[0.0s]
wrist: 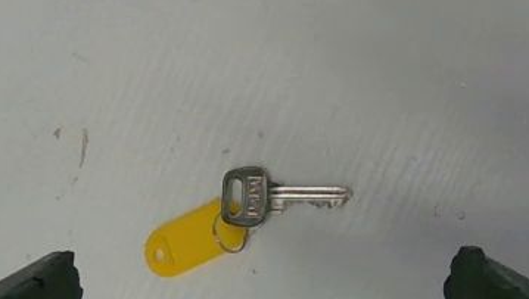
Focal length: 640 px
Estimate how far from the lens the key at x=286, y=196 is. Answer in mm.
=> 254
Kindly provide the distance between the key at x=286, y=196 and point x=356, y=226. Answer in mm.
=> 31
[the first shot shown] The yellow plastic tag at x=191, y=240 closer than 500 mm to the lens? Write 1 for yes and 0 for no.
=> 1
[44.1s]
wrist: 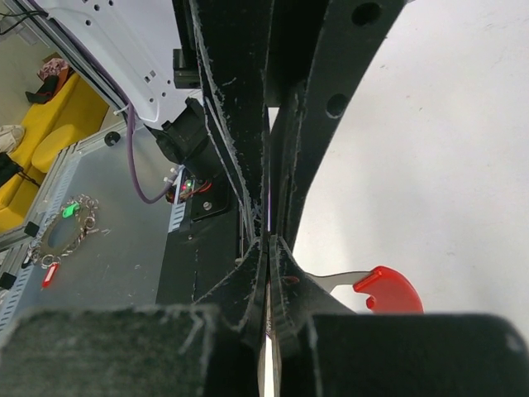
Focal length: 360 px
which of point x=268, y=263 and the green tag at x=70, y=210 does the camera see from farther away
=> green tag at x=70, y=210
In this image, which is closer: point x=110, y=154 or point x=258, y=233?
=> point x=258, y=233
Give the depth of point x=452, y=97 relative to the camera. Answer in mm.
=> 485
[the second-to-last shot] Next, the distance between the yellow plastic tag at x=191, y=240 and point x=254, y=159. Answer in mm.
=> 43
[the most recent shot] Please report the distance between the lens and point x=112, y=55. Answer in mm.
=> 443
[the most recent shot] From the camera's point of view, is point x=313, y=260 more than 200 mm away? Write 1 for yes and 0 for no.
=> 1
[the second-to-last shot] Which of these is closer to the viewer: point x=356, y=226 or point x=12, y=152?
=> point x=356, y=226
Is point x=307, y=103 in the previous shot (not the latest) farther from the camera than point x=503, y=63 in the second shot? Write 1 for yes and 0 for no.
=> 0
